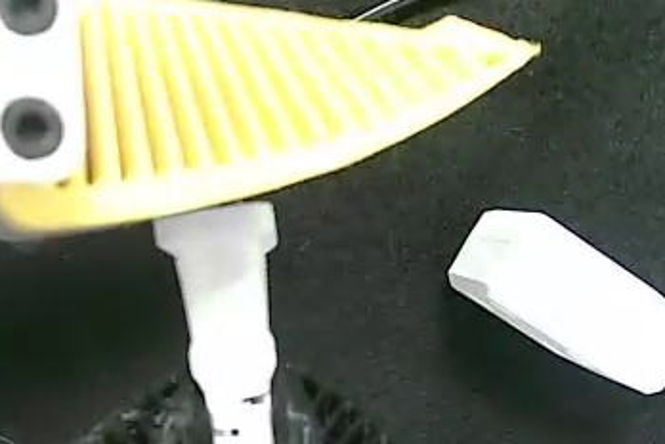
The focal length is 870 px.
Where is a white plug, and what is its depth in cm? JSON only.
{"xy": [547, 282], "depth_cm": 17.9}
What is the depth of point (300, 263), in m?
0.20
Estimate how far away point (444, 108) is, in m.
0.10
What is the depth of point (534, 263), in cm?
17.9
